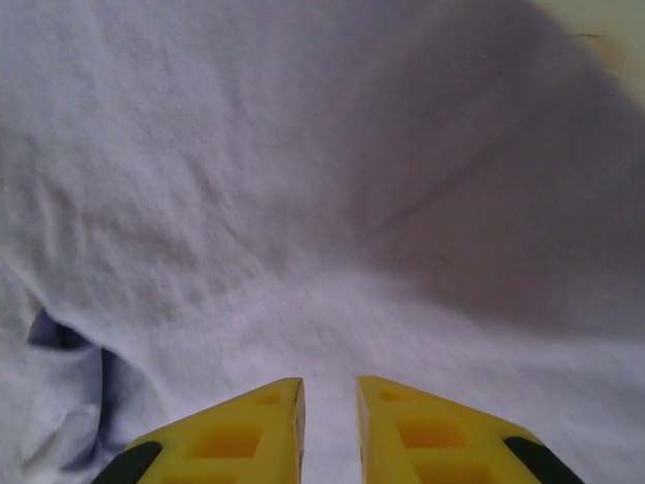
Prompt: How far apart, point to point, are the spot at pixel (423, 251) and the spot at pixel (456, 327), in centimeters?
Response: 2.2 centimeters

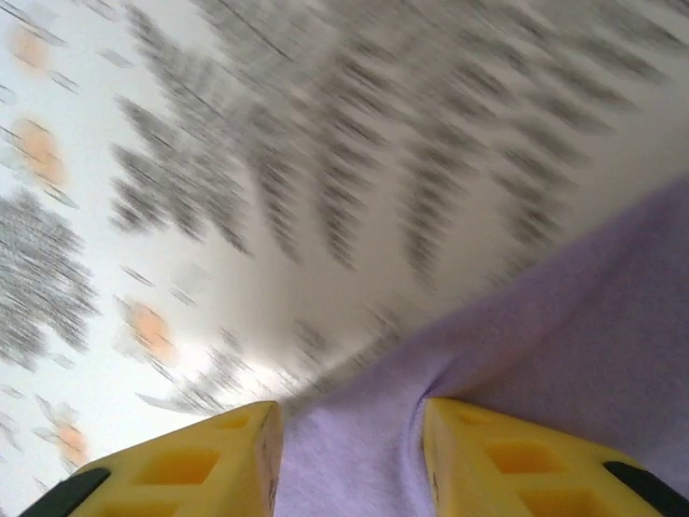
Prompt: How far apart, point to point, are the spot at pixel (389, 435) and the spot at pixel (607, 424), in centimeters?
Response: 4.5 centimeters

